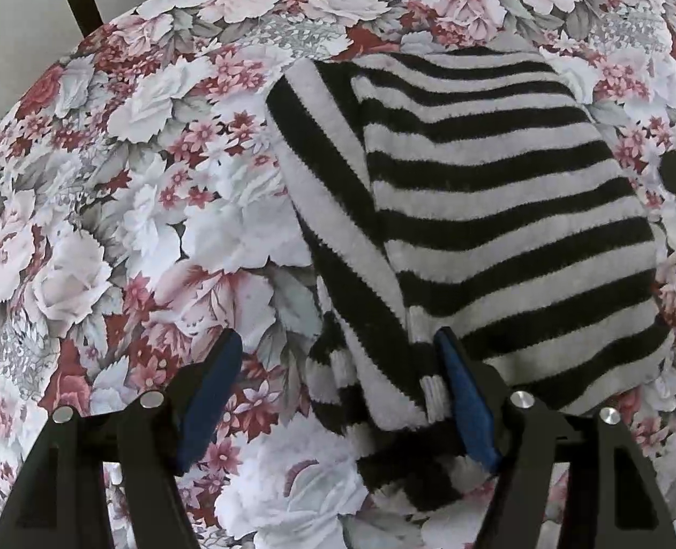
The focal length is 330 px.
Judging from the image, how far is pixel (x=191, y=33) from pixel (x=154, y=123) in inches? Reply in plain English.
Between pixel (x=191, y=33) and pixel (x=154, y=123), the distance is 4.4 inches.

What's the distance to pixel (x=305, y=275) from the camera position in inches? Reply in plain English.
The depth of pixel (x=305, y=275) is 6.9 inches.

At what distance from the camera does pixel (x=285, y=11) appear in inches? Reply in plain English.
By my estimate, pixel (x=285, y=11) is 9.2 inches from the camera.

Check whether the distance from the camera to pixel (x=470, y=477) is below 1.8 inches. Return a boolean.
False

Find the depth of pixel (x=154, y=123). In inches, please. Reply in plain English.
The camera is separated from pixel (x=154, y=123) by 7.8 inches.

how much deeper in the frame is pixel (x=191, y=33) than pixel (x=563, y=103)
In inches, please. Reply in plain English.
Compared with pixel (x=563, y=103), pixel (x=191, y=33) is farther from the lens by 2.7 inches.

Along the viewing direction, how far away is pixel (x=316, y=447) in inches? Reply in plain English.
Measured from the camera, pixel (x=316, y=447) is 5.6 inches away.

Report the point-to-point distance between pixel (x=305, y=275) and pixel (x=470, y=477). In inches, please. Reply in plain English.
Pixel (x=305, y=275) and pixel (x=470, y=477) are 5.0 inches apart.

